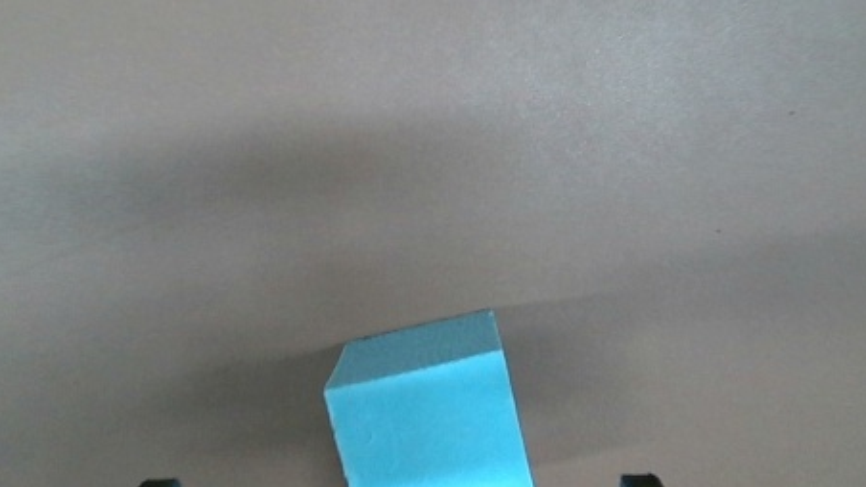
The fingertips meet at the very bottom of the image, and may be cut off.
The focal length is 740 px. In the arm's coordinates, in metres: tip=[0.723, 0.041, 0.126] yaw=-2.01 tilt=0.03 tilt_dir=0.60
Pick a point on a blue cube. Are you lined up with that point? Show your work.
Blue cube: at (424, 438)
Spot straight below the gripper: (421, 381)
Error right in the picture: about 0.001 m
Error up in the picture: about -0.018 m
Picture right, in the arm's axes = (cos(yaw), sin(yaw)) = (cos(-2.01), sin(-2.01)) = (-0.425, -0.905)
Picture up, in the arm's axes = (-sin(yaw), cos(yaw)) = (0.905, -0.425)
Move = error right * picture right + error up * picture up = 0.001 * (-0.425, -0.905) + (-0.018) * (0.905, -0.425) = (-0.017, 0.007) m
Goal = tip + move = (0.723, 0.041) + (-0.017, 0.007) = (0.706, 0.048) m
Length of the move = sqrt((-0.017)^2 + 0.007^2) = 0.018 m
Lined up (within 0.02 m)? 0.018 < 0.02, so yes
